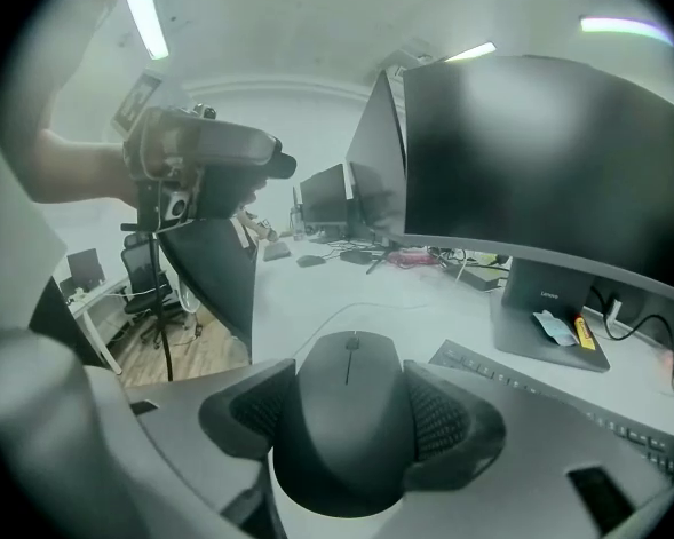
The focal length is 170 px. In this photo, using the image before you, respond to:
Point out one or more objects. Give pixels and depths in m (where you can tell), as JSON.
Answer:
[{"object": "keyboard", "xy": [576, 409]}, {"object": "mouse", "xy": [349, 435], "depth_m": 0.063}]

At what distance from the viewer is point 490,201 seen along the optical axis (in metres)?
0.17

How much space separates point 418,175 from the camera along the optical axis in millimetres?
230

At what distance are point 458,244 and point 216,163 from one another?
28.8 centimetres

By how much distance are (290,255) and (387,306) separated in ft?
2.05

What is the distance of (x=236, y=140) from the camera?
0.335 ft

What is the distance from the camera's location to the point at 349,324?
290 mm

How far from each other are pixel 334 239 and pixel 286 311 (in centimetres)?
81.6

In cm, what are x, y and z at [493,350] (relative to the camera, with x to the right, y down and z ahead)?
(21.9, 11.3, 17.3)

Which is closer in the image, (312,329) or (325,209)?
(312,329)

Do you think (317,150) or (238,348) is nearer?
(238,348)

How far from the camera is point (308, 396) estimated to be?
8.8 cm

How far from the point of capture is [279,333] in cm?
28.5

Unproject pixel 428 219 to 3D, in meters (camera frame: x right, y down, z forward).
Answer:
(0.136, -0.076, 0.233)

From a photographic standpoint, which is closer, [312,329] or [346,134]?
[312,329]

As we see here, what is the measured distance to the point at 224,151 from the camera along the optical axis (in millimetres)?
104

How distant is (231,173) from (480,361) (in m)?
0.34

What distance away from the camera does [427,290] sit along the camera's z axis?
36.7cm
